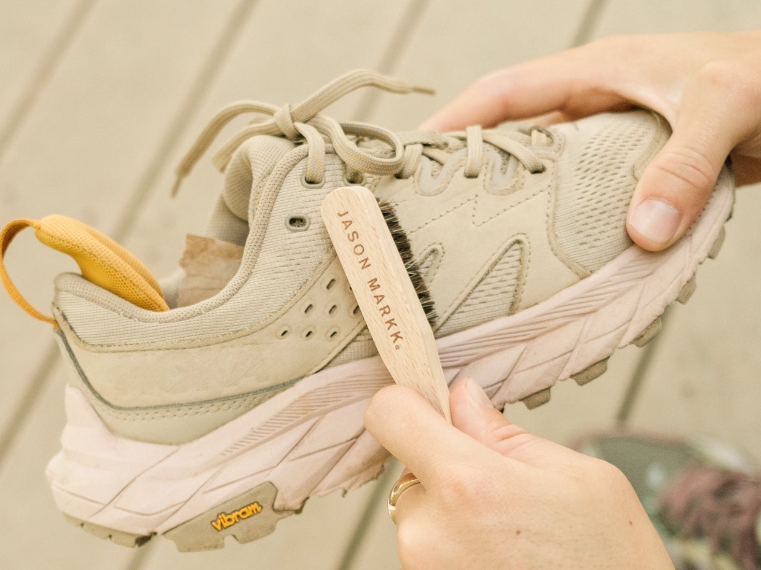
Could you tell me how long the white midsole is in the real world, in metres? 0.276 meters end to end.
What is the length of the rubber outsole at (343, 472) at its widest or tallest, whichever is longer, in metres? I'd say 0.262 meters.
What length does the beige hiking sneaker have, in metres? My estimate is 0.281 meters.
